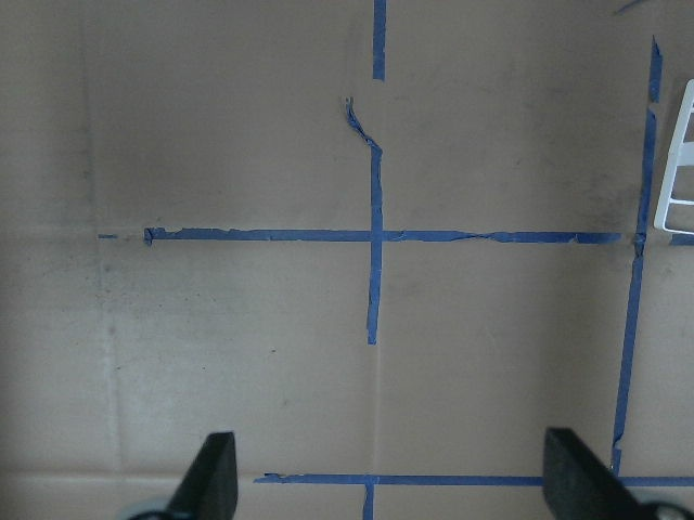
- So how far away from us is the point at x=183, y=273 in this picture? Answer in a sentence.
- In camera coordinates, the point at x=183, y=273 has a depth of 45.8 cm.
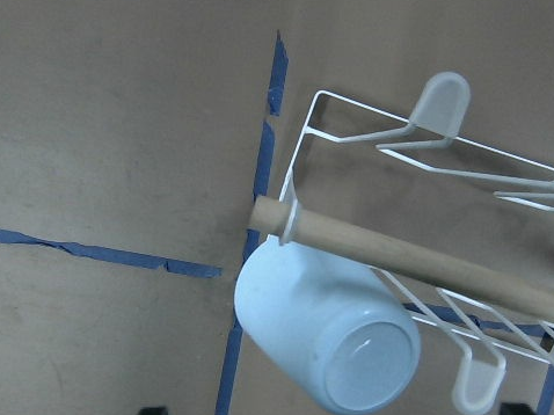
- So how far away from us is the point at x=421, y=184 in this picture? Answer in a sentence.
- In camera coordinates, the point at x=421, y=184 has a depth of 37.4 cm.
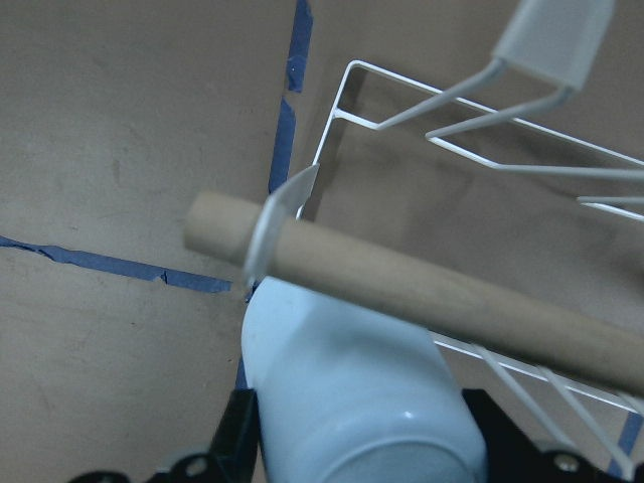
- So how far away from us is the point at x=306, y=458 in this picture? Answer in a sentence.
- In camera coordinates, the point at x=306, y=458 has a depth of 11.2 cm.
